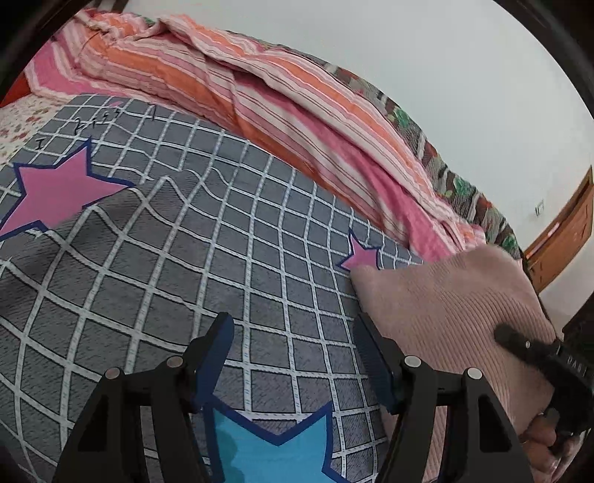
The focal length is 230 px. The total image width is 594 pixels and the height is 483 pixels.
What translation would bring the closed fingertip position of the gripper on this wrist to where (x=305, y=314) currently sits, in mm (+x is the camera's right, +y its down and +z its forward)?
(13, 24, 106)

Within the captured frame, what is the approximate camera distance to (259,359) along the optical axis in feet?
0.551

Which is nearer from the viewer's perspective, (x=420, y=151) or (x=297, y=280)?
(x=297, y=280)

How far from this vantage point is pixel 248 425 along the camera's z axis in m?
0.123

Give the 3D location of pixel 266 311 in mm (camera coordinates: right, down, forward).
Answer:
(-25, 50, 208)

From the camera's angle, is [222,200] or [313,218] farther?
[313,218]

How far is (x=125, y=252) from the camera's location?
0.149 m

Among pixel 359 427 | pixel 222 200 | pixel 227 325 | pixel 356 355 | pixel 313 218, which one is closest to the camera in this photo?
pixel 227 325

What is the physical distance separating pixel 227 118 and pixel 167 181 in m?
0.203

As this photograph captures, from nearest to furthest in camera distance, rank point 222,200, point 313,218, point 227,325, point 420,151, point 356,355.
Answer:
1. point 227,325
2. point 356,355
3. point 222,200
4. point 313,218
5. point 420,151

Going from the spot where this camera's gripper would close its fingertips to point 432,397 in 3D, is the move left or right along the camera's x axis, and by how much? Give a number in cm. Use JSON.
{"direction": "right", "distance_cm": 4.8}

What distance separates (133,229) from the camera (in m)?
0.165

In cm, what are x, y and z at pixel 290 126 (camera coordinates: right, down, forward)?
(-0.5, -22.2, 33.9)

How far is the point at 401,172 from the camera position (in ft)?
1.278

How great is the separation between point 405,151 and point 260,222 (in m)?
0.368

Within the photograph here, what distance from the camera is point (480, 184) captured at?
55.1 cm

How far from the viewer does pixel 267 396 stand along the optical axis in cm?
14.8

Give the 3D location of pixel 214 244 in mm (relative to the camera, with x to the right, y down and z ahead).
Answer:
(-80, -14, 222)

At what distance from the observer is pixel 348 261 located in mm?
357

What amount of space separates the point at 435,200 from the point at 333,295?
0.422m

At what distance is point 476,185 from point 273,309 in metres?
0.782

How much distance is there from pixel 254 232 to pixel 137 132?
228 mm

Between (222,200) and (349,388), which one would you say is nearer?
(349,388)

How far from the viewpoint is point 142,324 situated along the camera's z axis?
127 mm

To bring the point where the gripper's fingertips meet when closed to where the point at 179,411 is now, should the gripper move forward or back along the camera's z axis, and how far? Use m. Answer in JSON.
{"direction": "back", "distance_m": 0.081}

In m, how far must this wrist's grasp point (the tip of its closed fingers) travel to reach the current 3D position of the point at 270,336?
0.072
